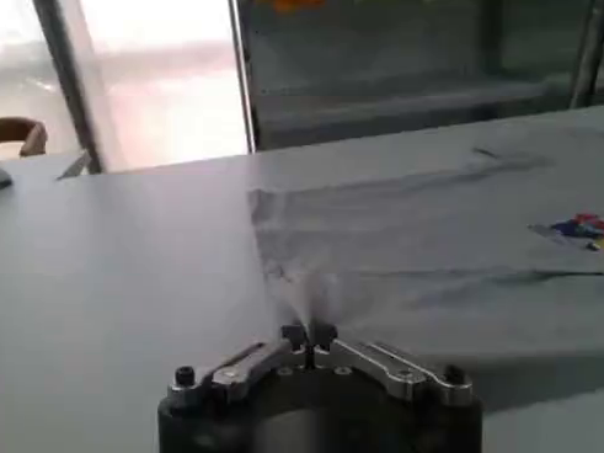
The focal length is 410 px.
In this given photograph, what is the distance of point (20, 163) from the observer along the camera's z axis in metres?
0.758

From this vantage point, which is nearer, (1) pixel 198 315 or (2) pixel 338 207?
(1) pixel 198 315

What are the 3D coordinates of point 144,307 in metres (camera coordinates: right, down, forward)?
(-0.131, 0.067, 0.330)

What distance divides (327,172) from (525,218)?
0.842ft

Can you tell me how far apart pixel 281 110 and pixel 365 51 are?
0.477 m

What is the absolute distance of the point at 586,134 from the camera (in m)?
0.630

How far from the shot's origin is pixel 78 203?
0.549m

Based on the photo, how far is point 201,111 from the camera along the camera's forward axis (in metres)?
1.692

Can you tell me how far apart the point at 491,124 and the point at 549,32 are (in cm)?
112.4

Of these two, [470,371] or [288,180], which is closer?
[470,371]

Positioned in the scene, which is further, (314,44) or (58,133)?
(58,133)

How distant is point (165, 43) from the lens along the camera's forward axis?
1.570m

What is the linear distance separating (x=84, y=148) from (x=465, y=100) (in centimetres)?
150.7

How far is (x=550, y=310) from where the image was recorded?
29.2cm

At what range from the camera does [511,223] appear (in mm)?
406

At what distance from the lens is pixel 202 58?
5.256 ft

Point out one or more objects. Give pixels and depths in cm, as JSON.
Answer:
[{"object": "glossy worktop", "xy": [71, 282], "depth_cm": 37.1}, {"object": "shirt", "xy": [465, 245], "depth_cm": 37.8}]

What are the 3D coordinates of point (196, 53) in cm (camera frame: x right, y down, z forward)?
(-42.1, -68.4, 159.1)
